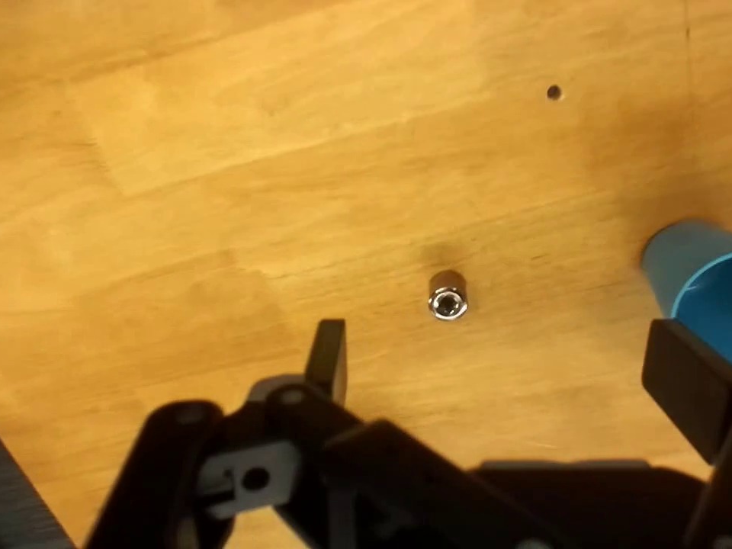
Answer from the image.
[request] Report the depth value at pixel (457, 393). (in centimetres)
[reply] Around 44.5 centimetres.
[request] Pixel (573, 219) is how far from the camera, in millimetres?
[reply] Approximately 377 millimetres.
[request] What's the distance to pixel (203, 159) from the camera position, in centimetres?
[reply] 39.3 centimetres, roughly.
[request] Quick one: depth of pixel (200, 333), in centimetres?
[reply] Looks like 45.1 centimetres.
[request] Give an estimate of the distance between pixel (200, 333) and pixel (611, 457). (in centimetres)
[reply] Straight line: 35.1 centimetres.
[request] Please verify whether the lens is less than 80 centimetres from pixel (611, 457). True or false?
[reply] true
